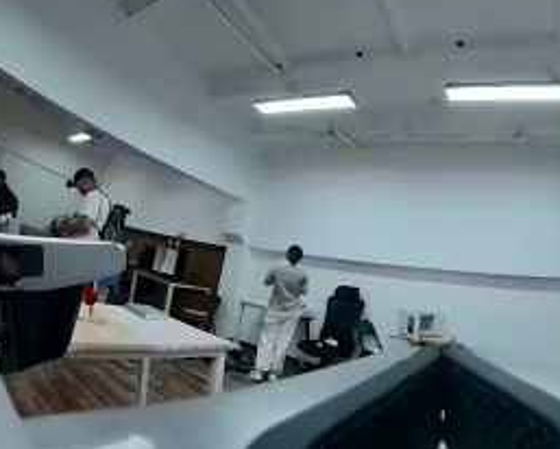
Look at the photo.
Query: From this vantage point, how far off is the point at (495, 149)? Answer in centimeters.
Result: Close to 330 cm.
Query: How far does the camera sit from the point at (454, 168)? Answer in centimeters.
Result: 361 cm or so.
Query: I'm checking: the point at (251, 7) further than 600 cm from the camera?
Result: No.
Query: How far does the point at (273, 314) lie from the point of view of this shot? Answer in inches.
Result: 151 in.
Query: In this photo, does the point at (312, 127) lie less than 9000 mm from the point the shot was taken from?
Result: Yes.
